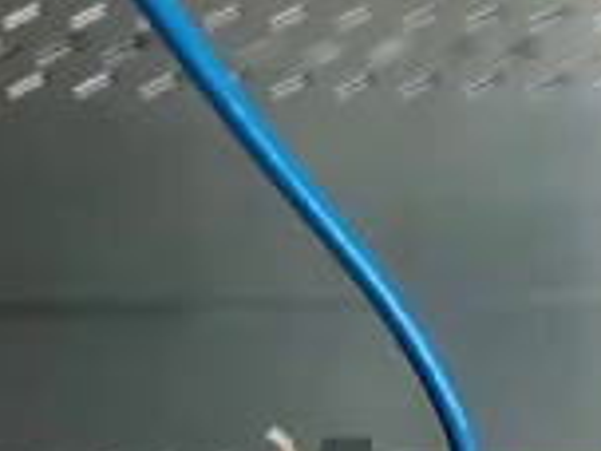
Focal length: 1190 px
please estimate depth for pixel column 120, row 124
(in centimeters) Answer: 39.0
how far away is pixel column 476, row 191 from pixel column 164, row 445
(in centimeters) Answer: 13.5
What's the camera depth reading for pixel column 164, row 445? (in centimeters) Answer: 40.6
